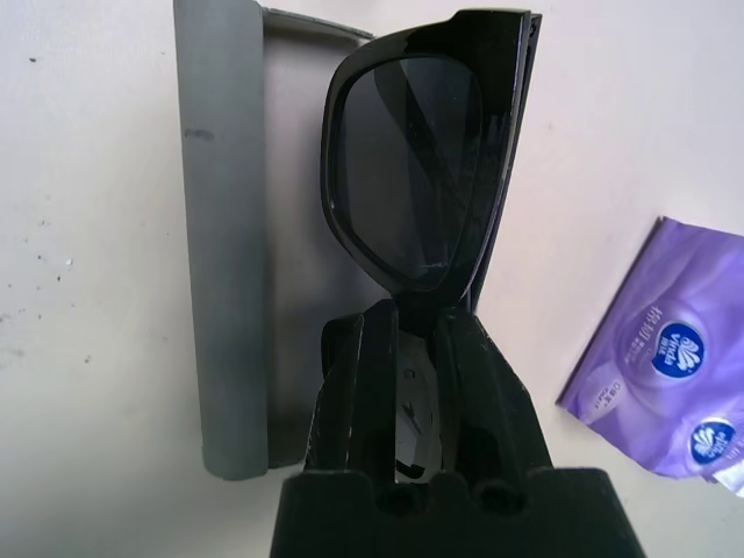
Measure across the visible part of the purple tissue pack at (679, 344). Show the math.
Physical span ≈ 11.9 cm
Endpoints: (646, 468), (710, 230)
Apparent span = √((710 − 646)² + (468 − 230)²) = 246 px
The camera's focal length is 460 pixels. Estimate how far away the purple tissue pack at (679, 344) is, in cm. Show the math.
Distance = focal length × physical span / apparent span = 460 × 11.9 / 246 = 22.3 cm
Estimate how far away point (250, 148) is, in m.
0.130
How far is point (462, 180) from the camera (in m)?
0.104
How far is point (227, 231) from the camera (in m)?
0.136
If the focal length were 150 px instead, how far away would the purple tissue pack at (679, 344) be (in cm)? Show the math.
Distance = focal length × physical span / apparent span = 150 × 11.9 / 246 = 7.3 cm
